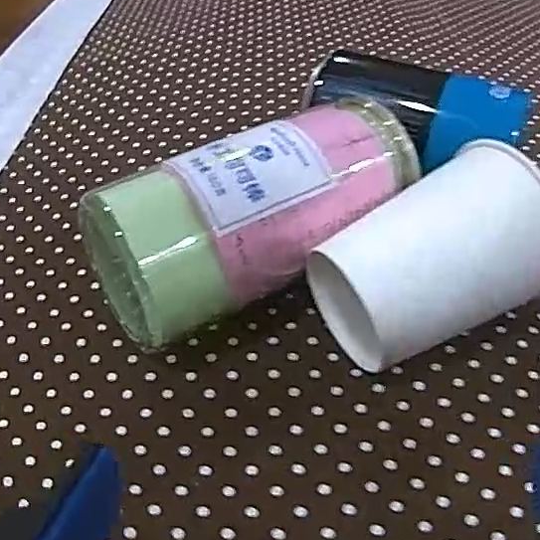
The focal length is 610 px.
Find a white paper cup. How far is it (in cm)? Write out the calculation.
Location: (475, 241)
Edge pixels: (403, 192), (479, 325)
Size in pixels = sqrt((479 - 403)^2 + (325 - 192)^2) = 153 px
Actual size ≈ 5.8 cm
Distance from the camera = focal length * actual size / size in pixels = 610 * 5.8 / 153 = 23.1 cm
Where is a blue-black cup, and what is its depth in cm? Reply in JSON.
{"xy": [448, 110], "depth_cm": 27.9}
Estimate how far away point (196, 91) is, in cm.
40.0
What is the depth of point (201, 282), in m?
0.212
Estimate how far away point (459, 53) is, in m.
0.474
